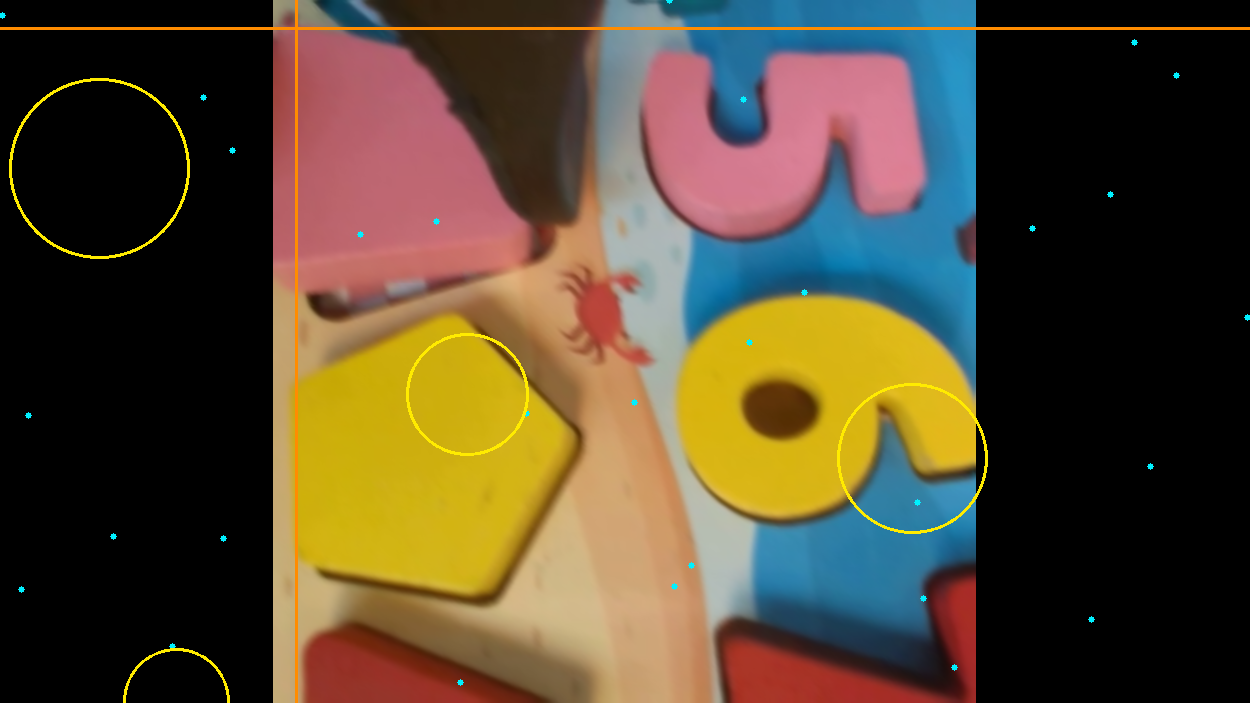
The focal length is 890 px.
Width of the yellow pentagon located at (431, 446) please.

1.4 inches

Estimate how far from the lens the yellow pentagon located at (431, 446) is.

4.4 inches

